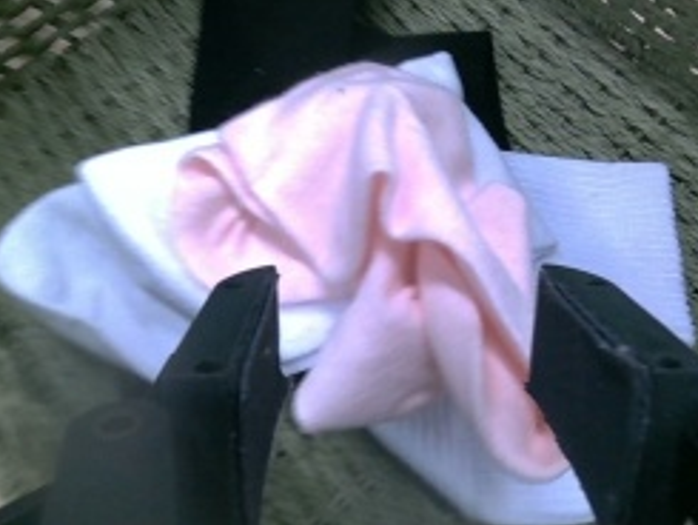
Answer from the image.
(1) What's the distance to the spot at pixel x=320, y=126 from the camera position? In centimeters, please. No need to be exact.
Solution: 17cm
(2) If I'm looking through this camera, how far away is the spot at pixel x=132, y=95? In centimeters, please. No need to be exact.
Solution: 26cm
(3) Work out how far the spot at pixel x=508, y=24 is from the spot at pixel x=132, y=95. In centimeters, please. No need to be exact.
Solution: 16cm
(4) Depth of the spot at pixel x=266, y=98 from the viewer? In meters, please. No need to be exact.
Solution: 0.22m
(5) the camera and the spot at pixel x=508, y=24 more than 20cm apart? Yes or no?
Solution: yes
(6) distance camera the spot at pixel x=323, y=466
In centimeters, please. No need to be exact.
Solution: 20cm
